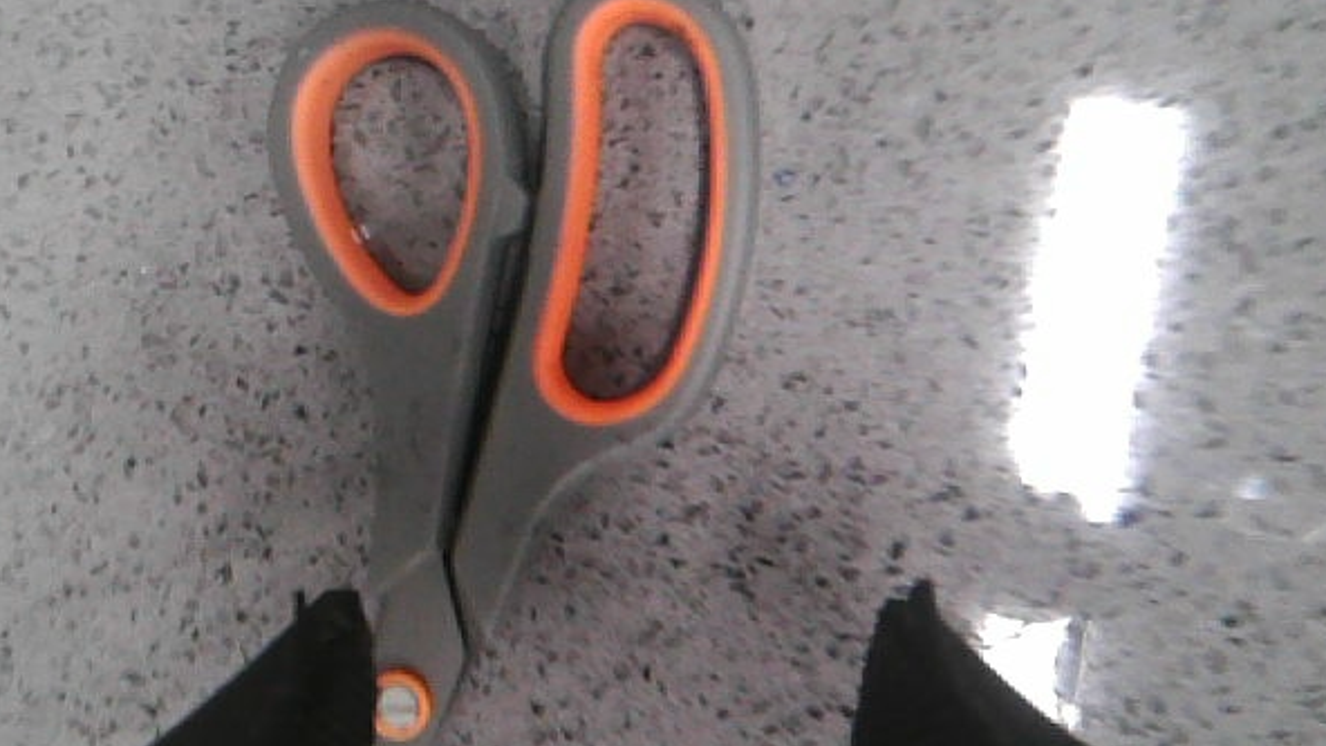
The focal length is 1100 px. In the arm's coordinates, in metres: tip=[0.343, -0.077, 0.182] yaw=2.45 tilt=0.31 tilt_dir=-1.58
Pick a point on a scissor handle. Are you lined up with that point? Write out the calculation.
Scissor handle: at (547, 429)
Spot straight below the gripper: (690, 518)
Error right in the picture ≈ -0.022 m
Error up in the picture ≈ 0.016 m
Picture right, in the arm's axes = (cos(yaw), sin(yaw)) = (cos(2.45), sin(2.45)) = (-0.770, 0.638)
Picture up, in the arm's axes = (-sin(yaw), cos(yaw)) = (-0.638, -0.770)
Move = error right × picture right + error up × picture up = -0.022 × (-0.770, 0.638) + 0.016 × (-0.638, -0.770) = (0.007, -0.026) m
Target = tip + move = (0.343, -0.077) + (0.007, -0.026) = (0.350, -0.103) m
Length of the move = √(0.007² + (-0.026)²) = 0.027 m
Lined up (within 0.02 m)? 0.027 ≥ 0.02, so no
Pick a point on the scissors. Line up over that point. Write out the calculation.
Scissors: at (489, 426)
Spot straight below the gripper: (690, 518)
Error right in the picture ≈ -0.031 m
Error up in the picture ≈ 0.014 m
Picture right, in the arm's axes = (cos(yaw), sin(yaw)) = (cos(2.45), sin(2.45)) = (-0.770, 0.638)
Picture up, in the arm's axes = (-sin(yaw), cos(yaw)) = (-0.638, -0.770)
Move = error right × picture right + error up × picture up = -0.031 × (-0.770, 0.638) + 0.014 × (-0.638, -0.770) = (0.015, -0.031) m
Target = tip + move = (0.343, -0.077) + (0.015, -0.031) = (0.358, -0.108) m
Length of the move = √(0.015² + (-0.031)²) = 0.034 m
Lined up before moving (within 0.02 m)? 0.034 ≥ 0.02, so no
